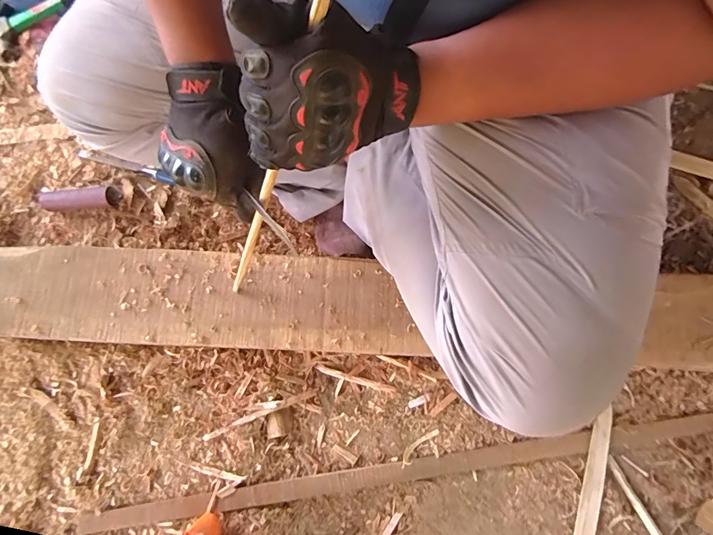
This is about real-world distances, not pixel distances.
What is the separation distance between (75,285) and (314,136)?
42.3cm

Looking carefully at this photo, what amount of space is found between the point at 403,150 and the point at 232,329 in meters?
0.297

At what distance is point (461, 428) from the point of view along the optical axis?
530mm

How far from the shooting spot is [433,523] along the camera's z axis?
515 millimetres

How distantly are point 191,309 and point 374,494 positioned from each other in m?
0.336

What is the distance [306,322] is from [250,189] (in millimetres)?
187

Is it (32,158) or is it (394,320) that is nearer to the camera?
(394,320)

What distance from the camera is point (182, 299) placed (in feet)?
1.670

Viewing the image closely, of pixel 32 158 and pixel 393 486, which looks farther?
pixel 32 158

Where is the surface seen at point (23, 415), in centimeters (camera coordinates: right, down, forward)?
(-45.4, 20.1, 54.2)

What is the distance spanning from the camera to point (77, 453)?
0.534 metres

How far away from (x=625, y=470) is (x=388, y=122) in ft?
1.723

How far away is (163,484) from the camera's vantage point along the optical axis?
52.2cm

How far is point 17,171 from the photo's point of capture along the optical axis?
593 millimetres

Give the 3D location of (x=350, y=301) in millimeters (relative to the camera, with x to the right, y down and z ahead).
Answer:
(-7, 43, 509)

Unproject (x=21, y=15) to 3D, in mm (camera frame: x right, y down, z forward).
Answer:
(-529, -398, 629)

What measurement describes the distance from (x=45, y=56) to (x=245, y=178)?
0.299 m

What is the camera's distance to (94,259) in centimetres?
52.4

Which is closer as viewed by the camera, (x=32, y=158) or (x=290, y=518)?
(x=290, y=518)

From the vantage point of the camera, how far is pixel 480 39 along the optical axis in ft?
0.962

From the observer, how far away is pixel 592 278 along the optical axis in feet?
1.043
